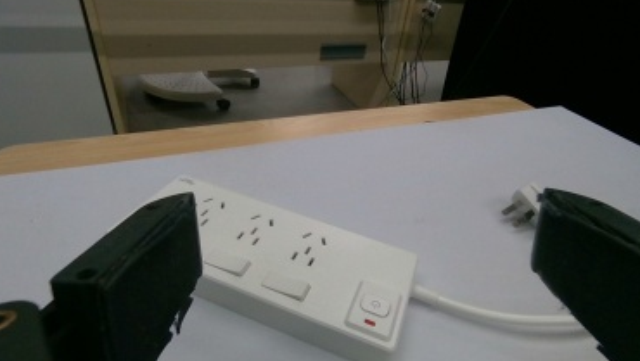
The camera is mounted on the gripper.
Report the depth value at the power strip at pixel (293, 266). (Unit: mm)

Close to 259 millimeters.

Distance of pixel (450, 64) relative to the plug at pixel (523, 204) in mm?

That's roughly 1348 millimeters.

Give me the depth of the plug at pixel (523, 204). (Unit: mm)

347 millimeters or so.

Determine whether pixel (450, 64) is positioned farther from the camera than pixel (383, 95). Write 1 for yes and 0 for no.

0

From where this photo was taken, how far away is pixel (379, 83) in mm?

Depth: 1847 millimeters.

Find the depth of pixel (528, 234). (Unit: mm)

Roughly 350 millimeters from the viewpoint.

